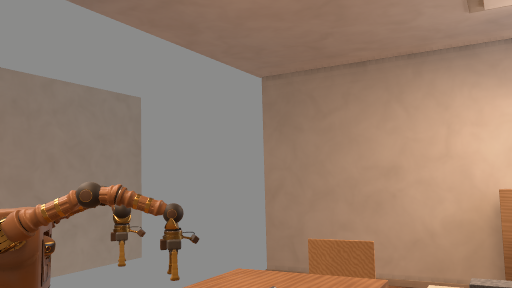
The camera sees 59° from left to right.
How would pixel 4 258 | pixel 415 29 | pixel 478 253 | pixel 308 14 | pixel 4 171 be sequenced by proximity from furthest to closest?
pixel 4 171 > pixel 478 253 > pixel 415 29 > pixel 308 14 > pixel 4 258

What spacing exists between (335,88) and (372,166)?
1097 mm

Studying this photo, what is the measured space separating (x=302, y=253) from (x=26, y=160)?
12.675ft

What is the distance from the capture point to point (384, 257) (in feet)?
17.419

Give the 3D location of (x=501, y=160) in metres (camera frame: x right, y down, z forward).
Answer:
(2.613, 0.176, 4.785)

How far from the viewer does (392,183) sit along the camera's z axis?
17.447 ft

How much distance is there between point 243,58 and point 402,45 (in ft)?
5.914

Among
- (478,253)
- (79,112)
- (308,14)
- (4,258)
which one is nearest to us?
(4,258)

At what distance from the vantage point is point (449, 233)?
4.986 meters

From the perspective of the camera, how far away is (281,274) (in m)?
2.404

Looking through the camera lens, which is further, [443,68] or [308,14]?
[443,68]

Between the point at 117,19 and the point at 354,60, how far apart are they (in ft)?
9.513

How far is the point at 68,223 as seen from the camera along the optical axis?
651.9cm

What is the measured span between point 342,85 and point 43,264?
4.562 meters

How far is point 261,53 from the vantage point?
5.131 m

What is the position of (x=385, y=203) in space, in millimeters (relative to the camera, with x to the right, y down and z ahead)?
(1539, 707, 5343)

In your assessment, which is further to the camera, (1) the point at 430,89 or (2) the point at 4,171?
(2) the point at 4,171

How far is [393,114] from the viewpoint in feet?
17.592

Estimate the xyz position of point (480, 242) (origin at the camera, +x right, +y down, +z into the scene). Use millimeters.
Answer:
(2413, 1059, 4833)

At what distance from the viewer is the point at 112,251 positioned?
720.5 cm

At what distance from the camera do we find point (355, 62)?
18.474 ft

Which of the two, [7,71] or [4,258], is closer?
[4,258]

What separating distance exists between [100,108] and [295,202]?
3525 millimetres
